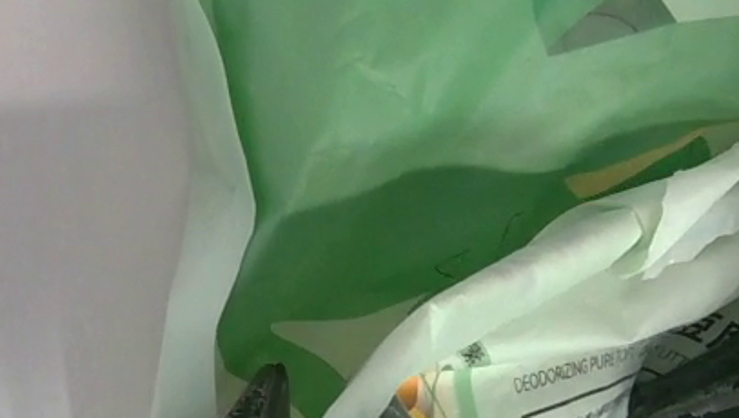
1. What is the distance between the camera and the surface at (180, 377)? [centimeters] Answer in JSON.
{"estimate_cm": 14.9}
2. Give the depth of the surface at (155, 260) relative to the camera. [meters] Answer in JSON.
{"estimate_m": 0.155}
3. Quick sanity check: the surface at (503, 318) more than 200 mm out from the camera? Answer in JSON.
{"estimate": false}
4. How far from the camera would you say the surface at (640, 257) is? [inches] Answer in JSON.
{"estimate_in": 6.5}
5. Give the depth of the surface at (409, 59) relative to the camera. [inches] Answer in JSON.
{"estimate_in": 5.3}
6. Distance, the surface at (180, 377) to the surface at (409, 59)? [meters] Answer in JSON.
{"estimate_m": 0.074}
